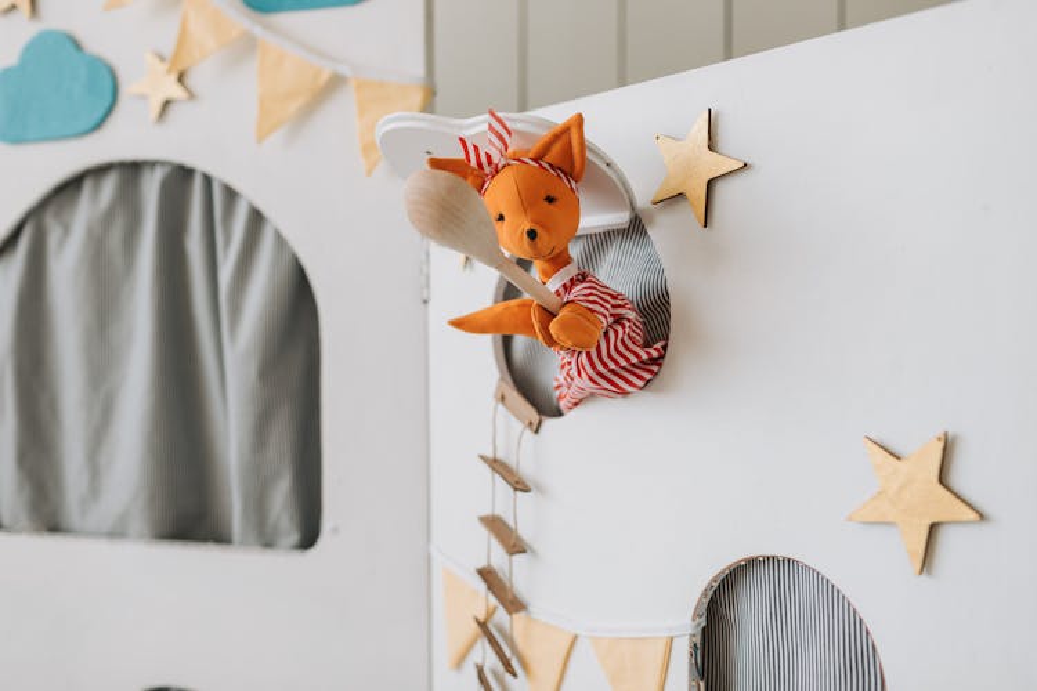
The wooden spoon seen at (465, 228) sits 696 millimetres from the camera.
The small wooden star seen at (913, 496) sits 711 millimetres from the camera.
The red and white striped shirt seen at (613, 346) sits 811 millimetres from the camera.
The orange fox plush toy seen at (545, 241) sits 755 millimetres from the camera.
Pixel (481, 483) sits 1064 millimetres from the camera.
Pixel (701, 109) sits 831 millimetres from the camera.
